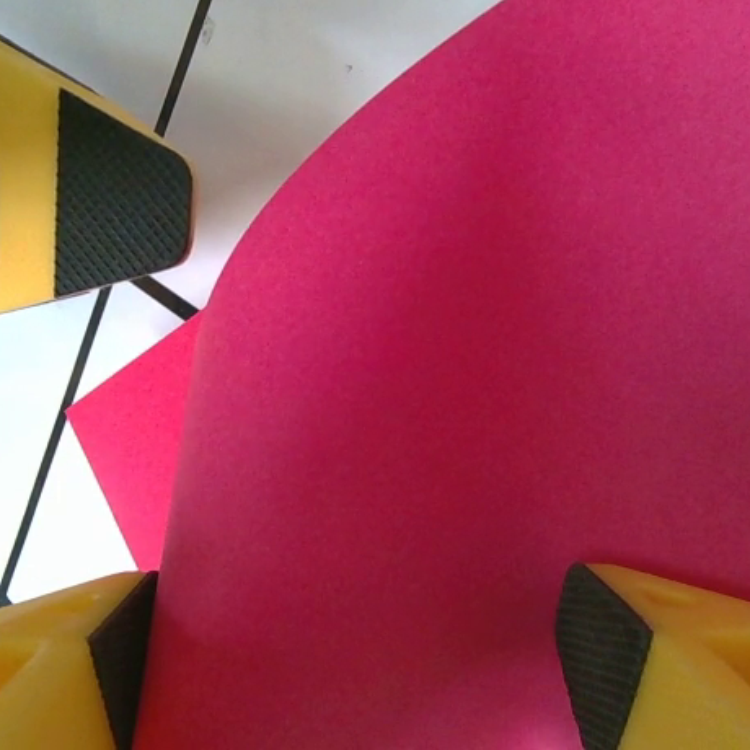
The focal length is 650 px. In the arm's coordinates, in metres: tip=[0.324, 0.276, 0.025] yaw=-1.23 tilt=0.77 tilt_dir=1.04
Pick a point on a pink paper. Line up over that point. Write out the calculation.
Pink paper: pixel (547, 325)
Spot straight below the gripper: (367, 603)
Gap right in the image: about 0.024 m
Gap up in the image: about 0.039 m
Image right, in the arm's axes = (cos(yaw), sin(yaw)) = (cos(-1.23), sin(-1.23)) = (0.334, -0.942)
Image up, in the arm's axes = (-sin(yaw), cos(yaw)) = (0.942, 0.334)
Move = gap right * image right + gap up * image up = 0.024 * (0.334, -0.942) + 0.039 * (0.942, 0.334) = (0.045, -0.010) m
Goal = tip + move = (0.324, 0.276) + (0.045, -0.010) = (0.369, 0.266) m
Length of the move = sqrt(0.045^2 + (-0.010)^2) = 0.046 m
Lined up before moving (within 0.02 m)? 0.046 >= 0.02, so no
